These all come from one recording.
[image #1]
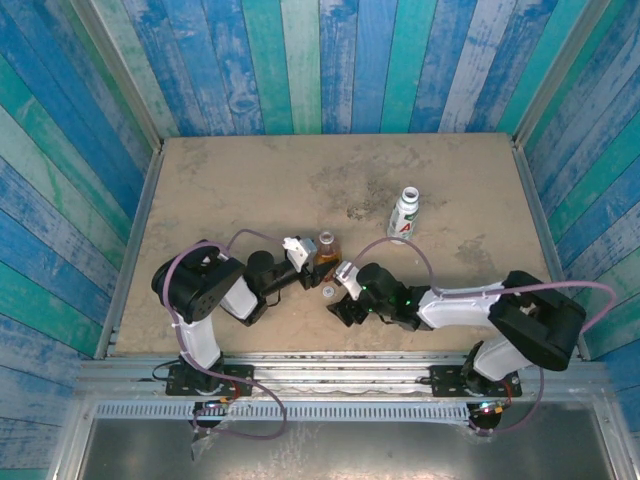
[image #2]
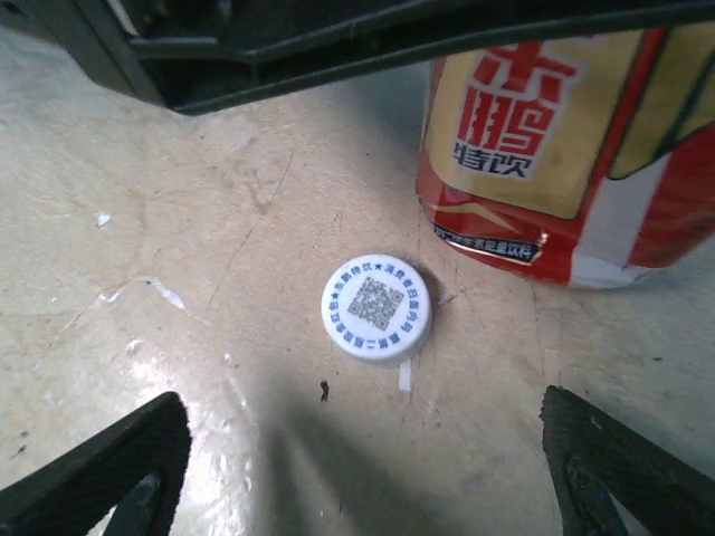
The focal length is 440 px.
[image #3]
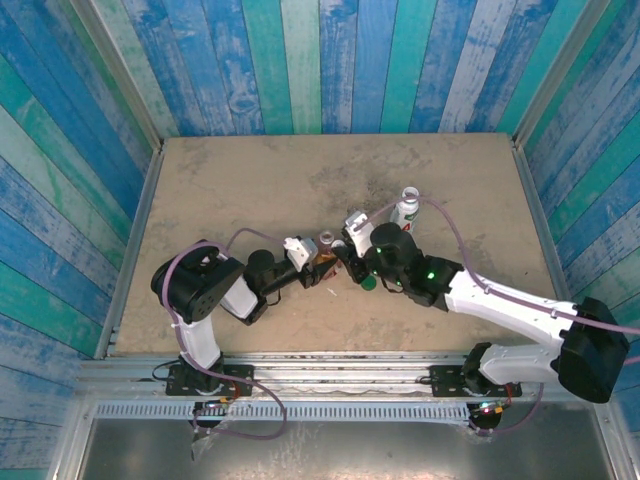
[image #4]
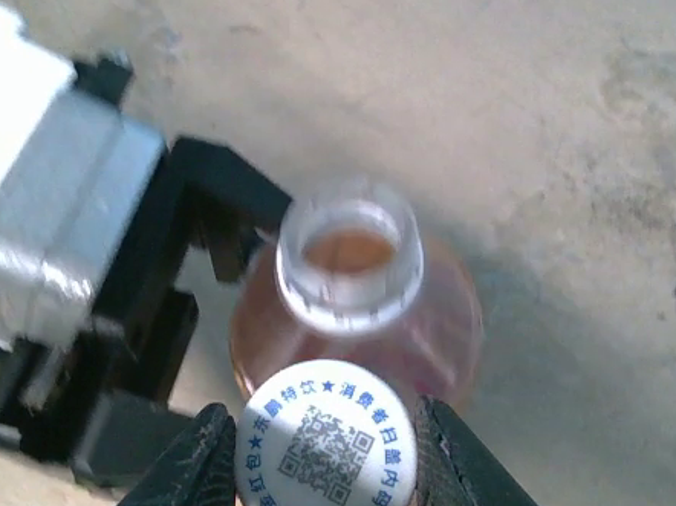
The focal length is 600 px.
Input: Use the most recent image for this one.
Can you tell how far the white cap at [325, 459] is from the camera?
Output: Approx. 9.2cm
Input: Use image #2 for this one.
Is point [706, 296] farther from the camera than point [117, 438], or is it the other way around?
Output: Point [706, 296]
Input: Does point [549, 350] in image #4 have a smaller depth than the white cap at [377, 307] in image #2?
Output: No
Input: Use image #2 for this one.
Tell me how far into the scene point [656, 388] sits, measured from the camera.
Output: Approx. 11.2cm
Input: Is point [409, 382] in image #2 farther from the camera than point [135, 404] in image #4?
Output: No
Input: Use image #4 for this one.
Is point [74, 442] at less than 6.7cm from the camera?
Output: No
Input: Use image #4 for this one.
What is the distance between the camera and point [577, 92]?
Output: Approx. 37.9cm
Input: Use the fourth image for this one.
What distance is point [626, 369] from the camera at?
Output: Approx. 28.6cm
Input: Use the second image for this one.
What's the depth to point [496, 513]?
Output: Approx. 10.7cm
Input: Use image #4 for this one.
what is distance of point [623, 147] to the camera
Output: Approx. 35.5cm
